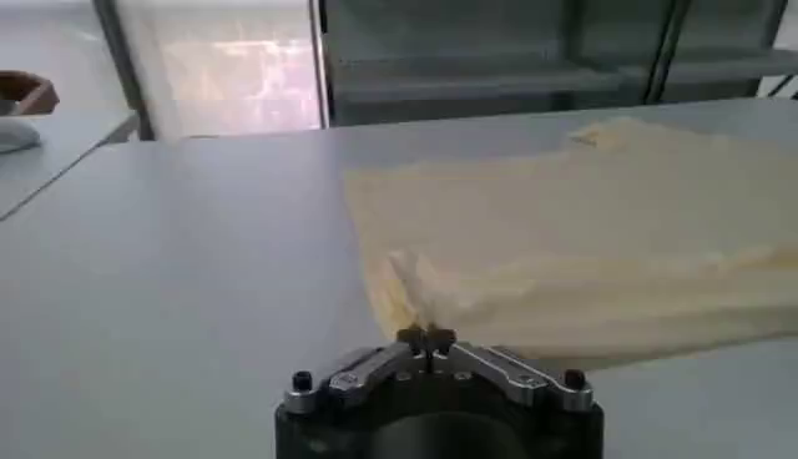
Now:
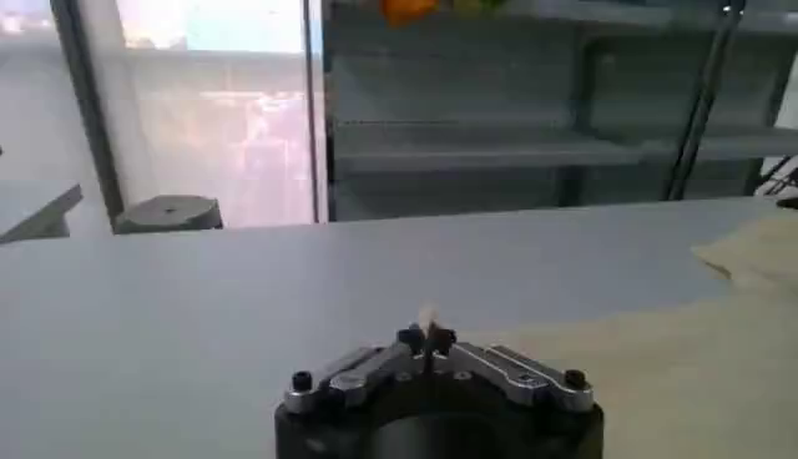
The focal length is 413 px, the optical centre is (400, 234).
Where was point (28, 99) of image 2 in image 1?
[68, 55]
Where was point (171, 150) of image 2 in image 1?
[194, 97]
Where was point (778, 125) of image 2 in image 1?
[777, 46]
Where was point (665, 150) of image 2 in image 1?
[641, 75]
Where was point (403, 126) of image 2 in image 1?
[399, 64]
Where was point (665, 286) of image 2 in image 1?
[547, 157]
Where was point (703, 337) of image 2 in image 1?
[553, 180]
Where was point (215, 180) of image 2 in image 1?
[234, 123]
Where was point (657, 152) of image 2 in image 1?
[635, 78]
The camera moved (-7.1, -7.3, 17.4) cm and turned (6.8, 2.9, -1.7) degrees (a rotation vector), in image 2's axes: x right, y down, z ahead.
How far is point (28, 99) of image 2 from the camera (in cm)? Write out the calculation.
Same point in image 1: (68, 55)
Lens distortion: small
Corrected for the turn = (68, 55) rotated by (-6.8, -2.9, 1.7) degrees = (53, 95)
Disparity in x = 53 - 28 = 25 px
Pixels from centre = 53 - 400 = -347 px
Depth = (focal length * move right - pixels from centre * move ahead) / disparity = (413 * (-7.1) - (-347) * 17.4) / 25 = (-2932.3 - (-6037.8)) / 25 = 3105.5 / 25 = 124.2 cm
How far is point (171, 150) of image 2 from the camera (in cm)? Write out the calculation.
Same point in image 1: (194, 97)
Lens distortion: small
Corrected for the turn = (194, 97) rotated by (-6.8, -2.9, 1.7) degrees = (178, 141)
Disparity in y = 141 - 150 = -9 px, too small to triangulate
Estimated depth ≈ 138.6 cm
